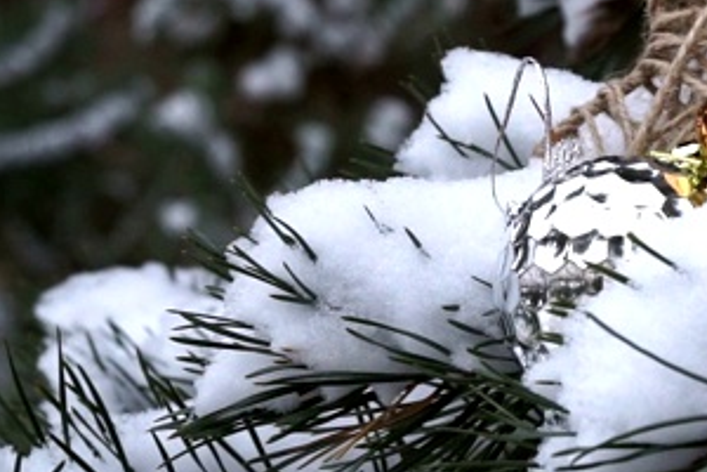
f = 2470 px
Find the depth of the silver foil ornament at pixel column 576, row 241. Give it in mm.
618
